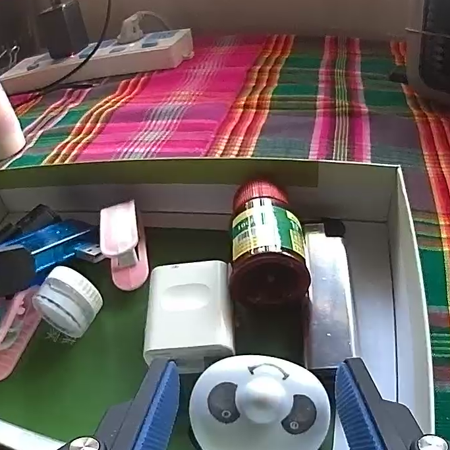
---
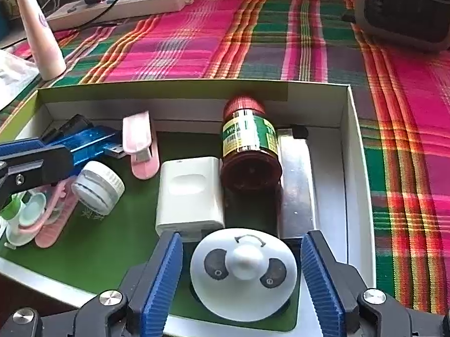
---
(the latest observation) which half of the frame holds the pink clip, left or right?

left

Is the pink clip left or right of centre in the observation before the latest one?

left

